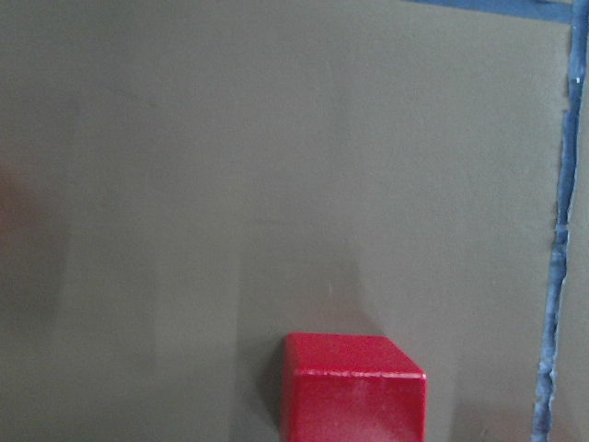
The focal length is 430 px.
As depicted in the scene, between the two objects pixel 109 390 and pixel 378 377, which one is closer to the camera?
pixel 378 377

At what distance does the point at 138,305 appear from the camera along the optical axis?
0.194 metres

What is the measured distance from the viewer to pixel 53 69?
19.1 cm

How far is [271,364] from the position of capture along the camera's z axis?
0.198 m

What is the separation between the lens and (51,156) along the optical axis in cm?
19.1

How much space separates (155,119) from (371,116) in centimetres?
9.9

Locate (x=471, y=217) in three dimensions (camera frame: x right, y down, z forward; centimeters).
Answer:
(8.5, -0.3, 20.5)

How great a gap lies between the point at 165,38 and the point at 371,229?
0.129m

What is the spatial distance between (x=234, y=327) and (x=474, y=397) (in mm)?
120

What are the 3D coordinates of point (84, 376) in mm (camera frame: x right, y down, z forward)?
(-95, 69, 192)

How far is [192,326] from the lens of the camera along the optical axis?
0.196 metres

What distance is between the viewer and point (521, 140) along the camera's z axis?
8.14 inches

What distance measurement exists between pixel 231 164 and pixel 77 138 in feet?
0.227

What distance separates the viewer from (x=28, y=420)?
0.190 meters

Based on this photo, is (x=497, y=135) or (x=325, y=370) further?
(x=497, y=135)

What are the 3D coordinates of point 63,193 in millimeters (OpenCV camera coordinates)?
(-104, -13, 192)

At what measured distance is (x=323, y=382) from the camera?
148 mm

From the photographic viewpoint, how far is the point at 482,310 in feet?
0.674

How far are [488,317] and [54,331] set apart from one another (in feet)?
0.659

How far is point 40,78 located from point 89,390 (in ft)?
0.465

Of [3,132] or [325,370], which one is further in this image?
[3,132]
